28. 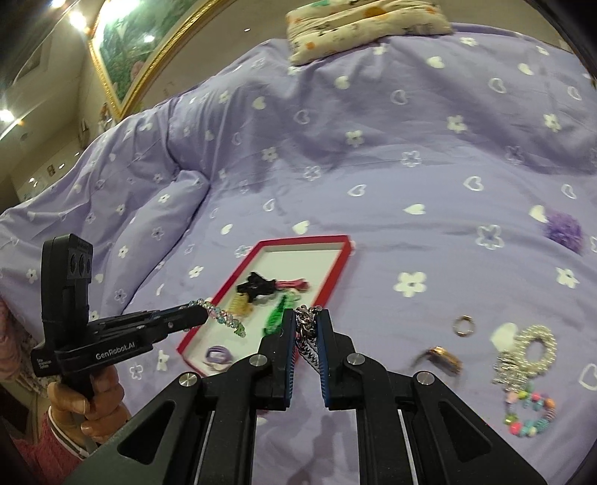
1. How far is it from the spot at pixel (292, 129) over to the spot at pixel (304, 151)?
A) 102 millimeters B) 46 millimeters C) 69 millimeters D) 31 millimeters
C)
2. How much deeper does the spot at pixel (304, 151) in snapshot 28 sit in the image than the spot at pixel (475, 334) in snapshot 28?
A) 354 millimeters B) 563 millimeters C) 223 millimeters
A)
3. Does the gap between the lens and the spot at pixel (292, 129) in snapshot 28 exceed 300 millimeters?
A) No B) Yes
B)
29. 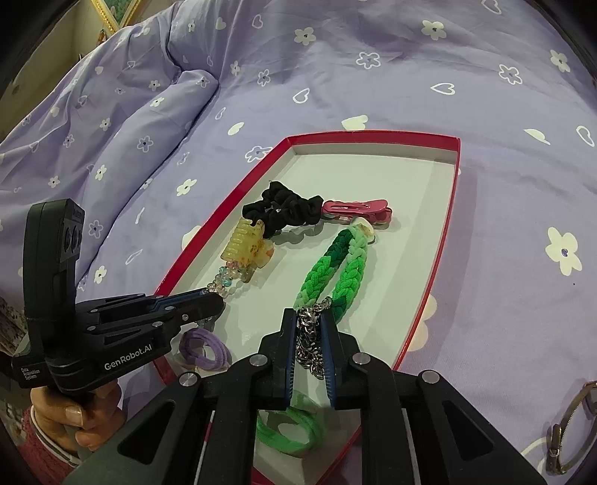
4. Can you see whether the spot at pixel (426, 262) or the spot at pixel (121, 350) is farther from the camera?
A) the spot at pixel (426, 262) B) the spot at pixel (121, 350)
A)
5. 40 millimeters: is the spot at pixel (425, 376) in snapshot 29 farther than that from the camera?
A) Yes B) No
A)
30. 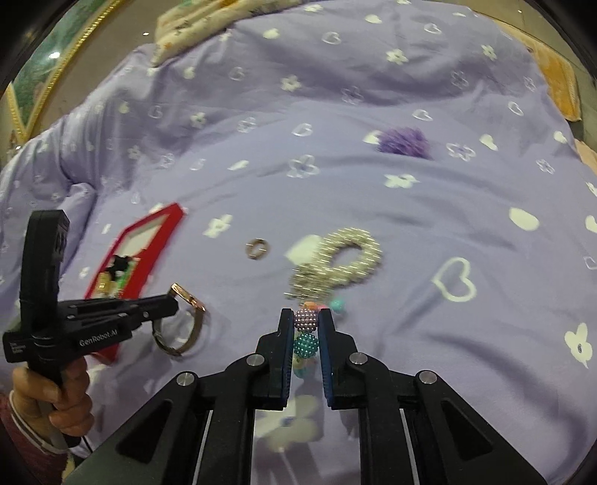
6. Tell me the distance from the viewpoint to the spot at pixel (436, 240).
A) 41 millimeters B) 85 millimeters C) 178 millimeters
C)
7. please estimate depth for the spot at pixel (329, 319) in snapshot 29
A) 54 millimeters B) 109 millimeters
B)
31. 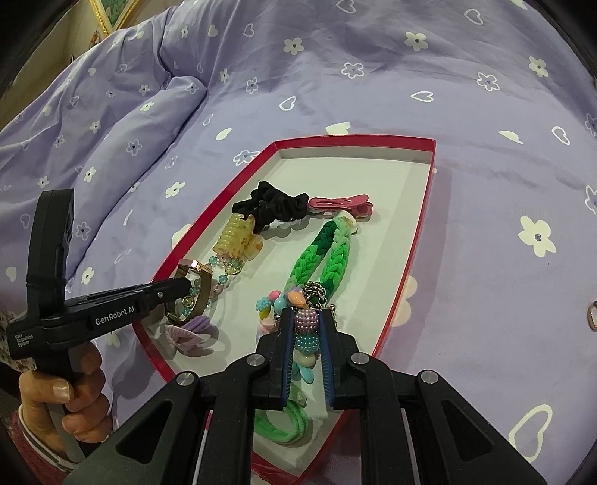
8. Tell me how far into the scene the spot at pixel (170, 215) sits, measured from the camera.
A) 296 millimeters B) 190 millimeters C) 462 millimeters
A)
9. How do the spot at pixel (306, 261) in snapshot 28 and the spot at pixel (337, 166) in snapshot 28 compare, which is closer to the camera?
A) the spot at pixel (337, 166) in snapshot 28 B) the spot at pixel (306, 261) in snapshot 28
B)
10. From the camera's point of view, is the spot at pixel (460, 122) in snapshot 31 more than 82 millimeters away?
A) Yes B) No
A)
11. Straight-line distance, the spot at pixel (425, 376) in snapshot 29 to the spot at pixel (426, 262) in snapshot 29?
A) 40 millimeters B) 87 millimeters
B)
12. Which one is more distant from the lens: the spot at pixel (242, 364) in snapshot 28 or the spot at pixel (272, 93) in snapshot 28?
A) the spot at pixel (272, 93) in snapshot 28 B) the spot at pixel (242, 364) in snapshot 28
A)
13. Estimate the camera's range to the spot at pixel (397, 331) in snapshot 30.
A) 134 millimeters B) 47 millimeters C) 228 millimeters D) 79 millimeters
A)
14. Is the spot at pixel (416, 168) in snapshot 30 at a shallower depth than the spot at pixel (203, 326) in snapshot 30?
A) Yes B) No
B)
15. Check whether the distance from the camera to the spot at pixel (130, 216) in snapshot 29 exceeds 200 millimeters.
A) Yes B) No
A)
